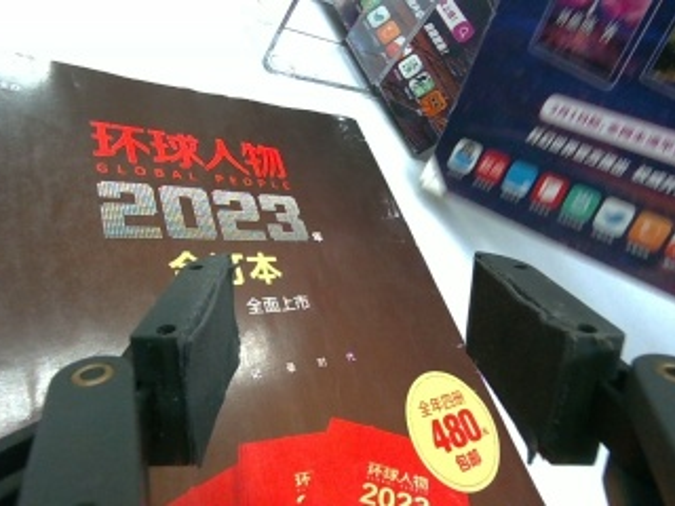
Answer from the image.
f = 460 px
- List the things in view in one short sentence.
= There is a dark-brown magazine, dark printed items with colourful icons, a clear plastic piece, a white surface and two black gripper fingers.
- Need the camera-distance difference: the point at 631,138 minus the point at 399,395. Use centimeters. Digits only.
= 4
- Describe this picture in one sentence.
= A black gripper is held over a glossy dark-brown magazine with Chinese text on a white surface, with dark blue printed material at the upper right.
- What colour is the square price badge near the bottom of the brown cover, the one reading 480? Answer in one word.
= Round
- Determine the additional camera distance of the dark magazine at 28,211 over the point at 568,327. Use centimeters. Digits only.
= 5
